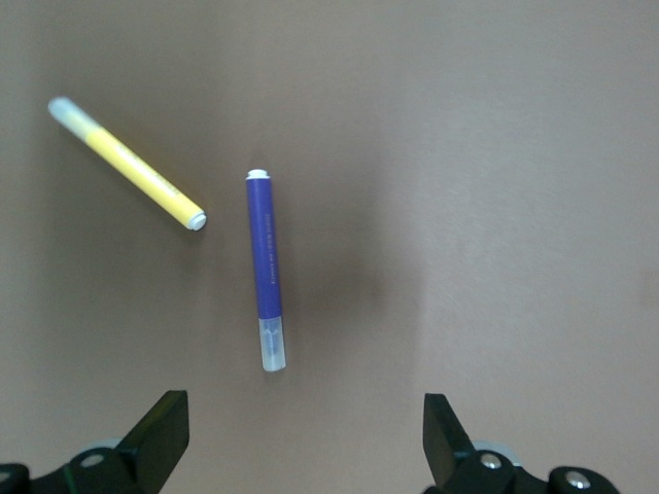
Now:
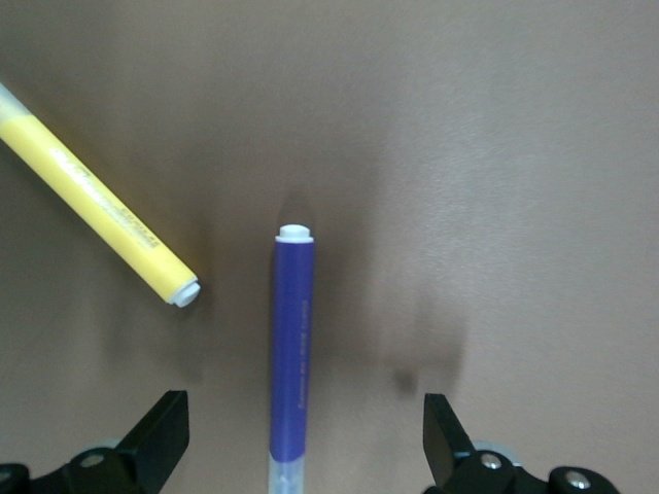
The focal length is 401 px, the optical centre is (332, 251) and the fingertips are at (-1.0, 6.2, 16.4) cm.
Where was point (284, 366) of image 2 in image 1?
[260, 257]
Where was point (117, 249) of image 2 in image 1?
[155, 199]
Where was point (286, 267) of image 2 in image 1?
[253, 193]
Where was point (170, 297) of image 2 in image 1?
[187, 225]
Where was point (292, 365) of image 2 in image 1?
[265, 256]
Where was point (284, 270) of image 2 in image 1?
[252, 196]
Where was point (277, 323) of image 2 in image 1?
[252, 230]
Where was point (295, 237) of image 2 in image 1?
[257, 175]
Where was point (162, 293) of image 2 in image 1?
[183, 223]
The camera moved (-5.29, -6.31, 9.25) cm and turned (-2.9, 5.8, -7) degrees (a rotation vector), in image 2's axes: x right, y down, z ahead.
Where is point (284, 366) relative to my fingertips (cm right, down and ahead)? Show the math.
Match in image 1: (260, 257)
Lens distortion: small
Without the rotation = (260, 257) rotated by (2.9, -5.8, 7) degrees = (218, 225)
Disparity in y = 225 - 366 = -141 px
Pixels from centre = 225 - 251 = -26 px
Depth = (focal length × move down - pixels from centre × move ahead) / disparity = (401 × (-6.31) - (-26) × 9.25) / (-141) = (-2530.31 - (-240.5)) / (-141) = -2289.81 / (-141) = 16.2 cm
Right of the camera = (x - centre x) × depth / focal length = (284 - 332) × 16.2 / 401 = -1.9 cm
Down from the camera = (y - centre y) × depth / focal length = (366 - 251) × 16.2 / 401 = 4.6 cm
From the fingertips = (right, down, depth) - fingertips = (-1.9, 4.6, 16.2) - (-1.0, 6.2, 16.4) = (-0.9, -1.6, -0.2) cm
Between the fingers? maybe
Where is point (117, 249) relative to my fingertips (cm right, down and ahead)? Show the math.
Match in image 1: (155, 199)
Lens distortion: small
Without the rotation = (155, 199) rotated by (2.9, -5.8, 7) degrees = (112, 150)
Disparity in y = 150 - 249 = -99 px
Pixels from centre = 150 - 251 = -101 px
Depth = (focal length × move down - pixels from centre × move ahead) / disparity = (401 × (-6.31) - (-101) × 9.25) / (-99) = (-2530.31 - (-934.25)) / (-99) = -1596.06 / (-99) = 16.1 cm
Right of the camera = (x - centre x) × depth / focal length = (117 - 332) × 16.1 / 401 = -8.6 cm
Down from the camera = (y - centre y) × depth / focal length = (249 - 251) × 16.1 / 401 = -0.1 cm
From the fingertips = (right, down, depth) - fingertips = (-8.6, -0.1, 16.1) - (-1.0, 6.2, 16.4) = (-7.6, -6.3, -0.3) cm
Between the fingers? no
